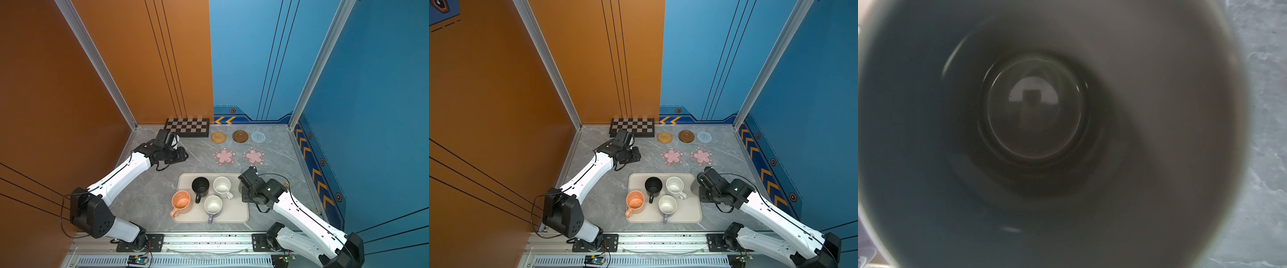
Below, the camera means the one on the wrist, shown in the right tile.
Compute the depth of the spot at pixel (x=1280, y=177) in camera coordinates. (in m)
0.240 m
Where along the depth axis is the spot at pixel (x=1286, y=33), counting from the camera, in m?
0.222 m
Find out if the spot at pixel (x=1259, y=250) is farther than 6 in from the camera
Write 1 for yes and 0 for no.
1
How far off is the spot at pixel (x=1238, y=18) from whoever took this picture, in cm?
21.6 cm
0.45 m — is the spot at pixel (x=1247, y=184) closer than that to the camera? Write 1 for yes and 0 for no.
1
